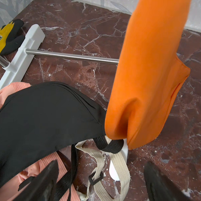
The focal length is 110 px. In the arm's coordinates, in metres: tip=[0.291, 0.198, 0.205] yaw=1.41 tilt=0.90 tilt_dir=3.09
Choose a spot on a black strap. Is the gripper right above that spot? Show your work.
Black strap: pixel (109, 145)
Where the gripper would land: (110, 160)
Offset right in the picture: about 0.000 m
Offset up in the picture: about 0.023 m
Picture right, in the arm's axes = (cos(yaw), sin(yaw)) = (cos(1.41), sin(1.41)) = (0.160, 0.987)
Picture up, in the arm's axes = (-sin(yaw), cos(yaw)) = (-0.987, 0.160)
Move = offset right * picture right + offset up * picture up = 0.000 * (0.160, 0.987) + 0.023 * (-0.987, 0.160) = (-0.023, 0.004) m
Target = tip + move = (0.291, 0.198) + (-0.023, 0.004) = (0.268, 0.202) m
Length of the move = sqrt((-0.023)^2 + 0.004^2) = 0.023 m
Lined up (within 0.02 m)? 0.023 >= 0.02, so no
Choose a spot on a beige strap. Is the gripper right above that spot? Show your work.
Beige strap: pixel (117, 165)
Where the gripper would land: (110, 160)
Offset right in the picture: about 0.013 m
Offset up in the picture: about -0.008 m
Picture right, in the arm's axes = (cos(yaw), sin(yaw)) = (cos(1.41), sin(1.41)) = (0.160, 0.987)
Picture up, in the arm's axes = (-sin(yaw), cos(yaw)) = (-0.987, 0.160)
Move = offset right * picture right + offset up * picture up = 0.013 * (0.160, 0.987) + (-0.008) * (-0.987, 0.160) = (0.010, 0.012) m
Target = tip + move = (0.291, 0.198) + (0.010, 0.012) = (0.301, 0.210) m
Length of the move = sqrt(0.010^2 + 0.012^2) = 0.016 m
Lined up (within 0.02 m)? 0.016 < 0.02, so yes
